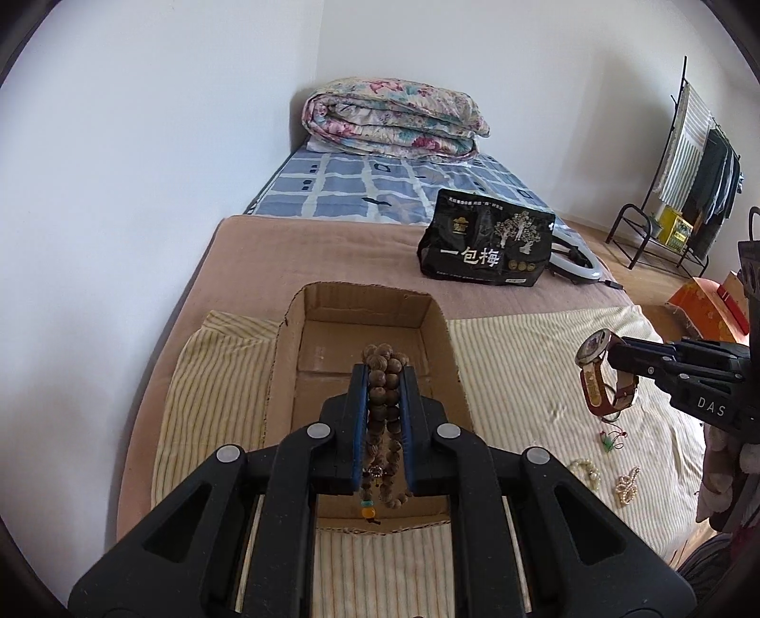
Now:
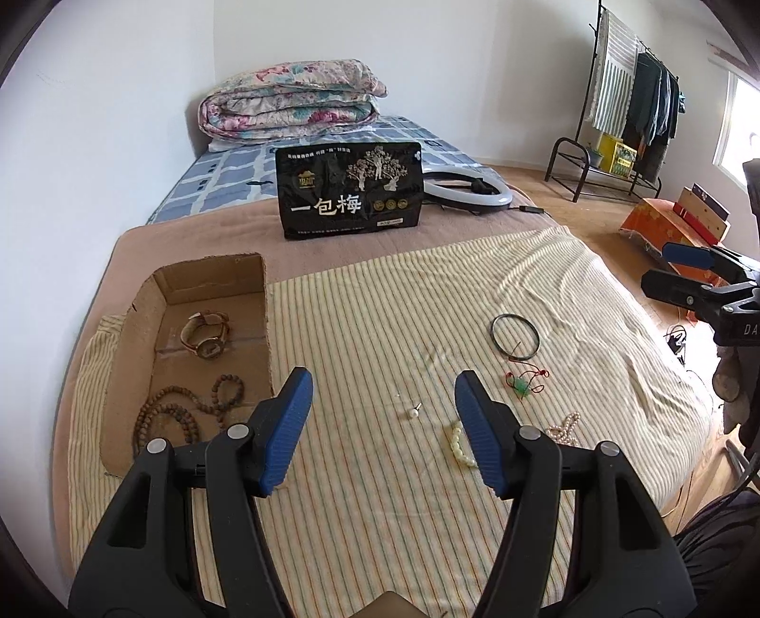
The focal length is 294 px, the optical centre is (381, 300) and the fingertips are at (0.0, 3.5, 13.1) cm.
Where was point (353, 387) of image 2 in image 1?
[503, 431]
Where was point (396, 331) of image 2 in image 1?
[530, 386]
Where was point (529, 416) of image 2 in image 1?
[611, 466]
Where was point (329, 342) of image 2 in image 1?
[481, 389]
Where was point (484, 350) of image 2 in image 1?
[587, 411]
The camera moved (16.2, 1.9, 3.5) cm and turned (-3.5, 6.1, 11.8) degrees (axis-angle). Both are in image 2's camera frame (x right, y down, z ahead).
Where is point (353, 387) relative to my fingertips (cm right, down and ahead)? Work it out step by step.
Match in image 1: (503, 431)
Lens distortion: too large to triangulate
Depth by eye: about 28.0 cm
Right of the camera: about -2.7 cm
Down from the camera: about 8.6 cm
From the fingertips = (right, down, depth) - fingertips = (-2.7, 8.6, 28.0) - (0.0, 3.5, 13.1) = (-2.7, 5.1, 14.9) cm
Between the fingers? no
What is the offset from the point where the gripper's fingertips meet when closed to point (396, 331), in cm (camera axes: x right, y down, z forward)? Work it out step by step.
Match in image 1: (530, 386)
Lens distortion: too large to triangulate
Depth by eye: about 33.6 cm
Right of the camera = (x - centre x) * depth / focal length = (396 - 381) * 33.6 / 294 = 1.7 cm
Down from the camera = (y - centre y) * depth / focal length = (331 - 300) * 33.6 / 294 = 3.5 cm
From the fingertips = (right, down, depth) - fingertips = (1.7, 3.5, 33.6) - (0.0, 3.5, 13.1) = (1.7, 0.0, 20.5) cm
Between the fingers? no
